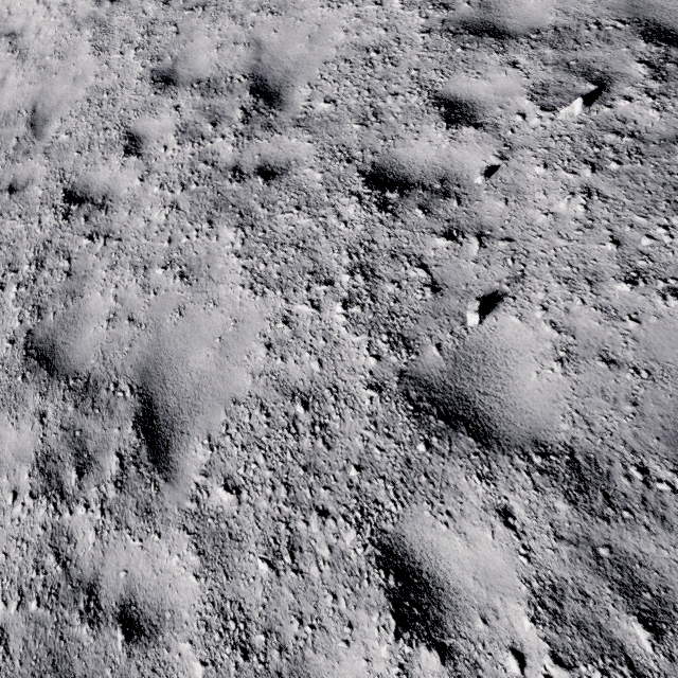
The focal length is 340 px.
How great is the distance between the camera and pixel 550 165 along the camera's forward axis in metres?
2.91

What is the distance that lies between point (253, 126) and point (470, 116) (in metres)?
2.45

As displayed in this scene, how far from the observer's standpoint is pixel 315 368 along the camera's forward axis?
2.78m

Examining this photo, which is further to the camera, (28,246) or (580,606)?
(28,246)

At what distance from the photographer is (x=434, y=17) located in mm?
3902

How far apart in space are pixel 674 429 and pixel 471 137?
2.84m

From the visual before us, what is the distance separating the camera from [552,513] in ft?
6.75

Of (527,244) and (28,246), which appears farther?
(28,246)

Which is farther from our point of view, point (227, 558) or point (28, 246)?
point (28, 246)

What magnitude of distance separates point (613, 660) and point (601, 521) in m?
0.66

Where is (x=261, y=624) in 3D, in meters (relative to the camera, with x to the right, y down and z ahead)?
(-0.51, 1.89, 2.24)

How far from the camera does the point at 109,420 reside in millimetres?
3104

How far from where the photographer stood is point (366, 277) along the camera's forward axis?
116 inches

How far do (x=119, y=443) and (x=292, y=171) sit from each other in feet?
10.3

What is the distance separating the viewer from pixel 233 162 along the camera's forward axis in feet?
12.9

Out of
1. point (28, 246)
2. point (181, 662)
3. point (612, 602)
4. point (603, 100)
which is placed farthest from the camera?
point (28, 246)

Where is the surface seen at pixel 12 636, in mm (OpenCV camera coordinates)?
(-2533, 2303, 2627)

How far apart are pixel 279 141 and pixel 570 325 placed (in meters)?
3.48

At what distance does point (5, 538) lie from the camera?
294cm

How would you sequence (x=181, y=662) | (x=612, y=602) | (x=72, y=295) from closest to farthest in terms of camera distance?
(x=612, y=602) < (x=181, y=662) < (x=72, y=295)

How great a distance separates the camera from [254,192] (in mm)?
3666

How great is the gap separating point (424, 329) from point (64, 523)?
3.40 m

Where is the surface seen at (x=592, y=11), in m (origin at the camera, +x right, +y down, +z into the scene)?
(2.53, -3.27, 3.38)
